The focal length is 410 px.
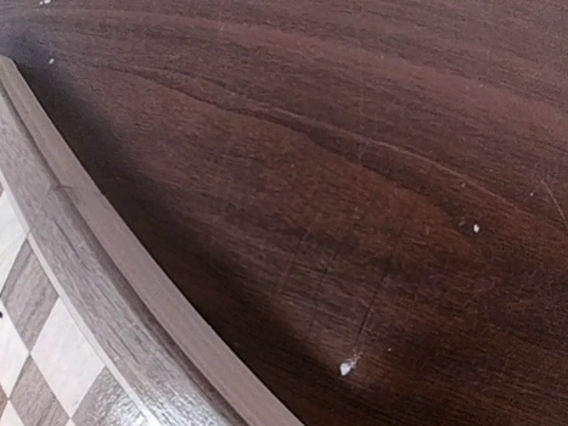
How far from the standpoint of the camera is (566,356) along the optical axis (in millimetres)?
88

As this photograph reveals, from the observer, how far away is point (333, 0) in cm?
12.8

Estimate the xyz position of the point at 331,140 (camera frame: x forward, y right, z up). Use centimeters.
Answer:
(12.1, 1.4, 2.2)

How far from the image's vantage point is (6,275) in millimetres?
135

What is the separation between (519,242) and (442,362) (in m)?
0.039

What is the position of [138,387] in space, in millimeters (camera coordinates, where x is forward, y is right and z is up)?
(105, -42, -49)

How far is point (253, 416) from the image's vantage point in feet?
0.329

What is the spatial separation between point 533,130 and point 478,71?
0.024 m

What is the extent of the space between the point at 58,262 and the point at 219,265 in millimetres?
55

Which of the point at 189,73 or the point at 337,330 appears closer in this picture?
the point at 337,330

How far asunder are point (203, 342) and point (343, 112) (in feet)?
0.261

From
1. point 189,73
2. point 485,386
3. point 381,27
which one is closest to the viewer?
point 485,386

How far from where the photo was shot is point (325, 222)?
0.389 ft

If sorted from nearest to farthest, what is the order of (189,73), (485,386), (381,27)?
(485,386) → (381,27) → (189,73)

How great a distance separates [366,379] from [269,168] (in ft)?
0.227

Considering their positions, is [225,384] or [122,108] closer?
[225,384]

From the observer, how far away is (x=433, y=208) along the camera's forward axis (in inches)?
4.24

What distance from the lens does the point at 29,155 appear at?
0.454 ft

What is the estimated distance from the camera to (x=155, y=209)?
142 mm

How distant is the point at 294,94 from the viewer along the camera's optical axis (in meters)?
0.128

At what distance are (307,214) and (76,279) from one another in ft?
0.248

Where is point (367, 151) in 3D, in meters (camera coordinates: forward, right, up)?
(0.117, 0.024, 0.018)
